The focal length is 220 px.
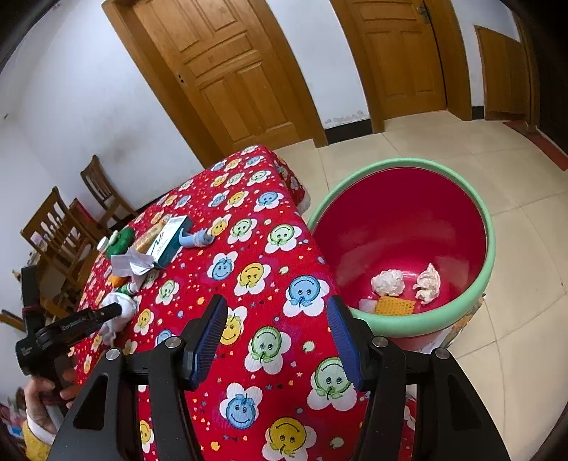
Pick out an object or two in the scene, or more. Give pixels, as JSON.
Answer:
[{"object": "red basin", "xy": [490, 248]}]

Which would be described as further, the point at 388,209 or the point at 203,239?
the point at 388,209

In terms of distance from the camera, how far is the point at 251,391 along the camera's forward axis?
0.440 ft

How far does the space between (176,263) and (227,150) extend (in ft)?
5.590

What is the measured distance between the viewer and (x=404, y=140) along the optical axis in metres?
1.187

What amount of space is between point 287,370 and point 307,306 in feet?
0.170

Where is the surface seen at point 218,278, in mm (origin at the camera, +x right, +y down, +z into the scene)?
(-65, 38, 225)

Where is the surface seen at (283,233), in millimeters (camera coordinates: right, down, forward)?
(4, -10, 226)

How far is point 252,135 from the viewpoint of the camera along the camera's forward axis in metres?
1.635

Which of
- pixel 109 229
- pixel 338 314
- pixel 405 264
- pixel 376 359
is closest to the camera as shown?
pixel 376 359

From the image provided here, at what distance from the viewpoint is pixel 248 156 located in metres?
0.410

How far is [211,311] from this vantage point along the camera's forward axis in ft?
0.317

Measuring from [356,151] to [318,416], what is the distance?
4.764 ft

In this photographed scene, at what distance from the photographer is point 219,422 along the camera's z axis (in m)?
0.123

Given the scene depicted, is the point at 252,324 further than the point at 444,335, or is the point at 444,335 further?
the point at 444,335

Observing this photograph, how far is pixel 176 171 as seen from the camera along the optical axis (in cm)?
166.9

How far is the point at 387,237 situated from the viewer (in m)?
0.367

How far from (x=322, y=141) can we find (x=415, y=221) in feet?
4.371
